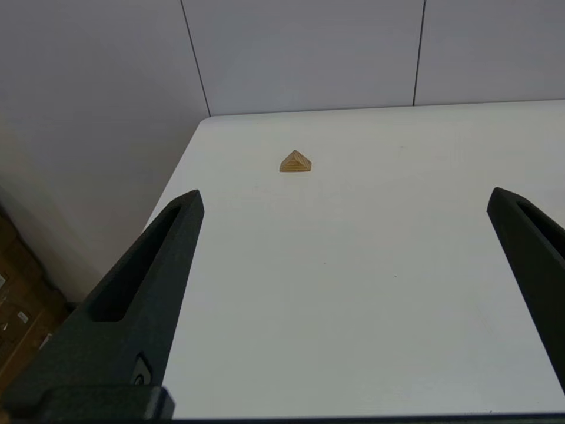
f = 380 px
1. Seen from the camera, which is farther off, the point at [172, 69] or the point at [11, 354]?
The point at [11, 354]
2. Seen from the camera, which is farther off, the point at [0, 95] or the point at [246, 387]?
The point at [0, 95]
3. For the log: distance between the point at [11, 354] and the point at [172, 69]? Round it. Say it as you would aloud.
Ninety-two centimetres
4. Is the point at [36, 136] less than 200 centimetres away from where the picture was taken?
Yep
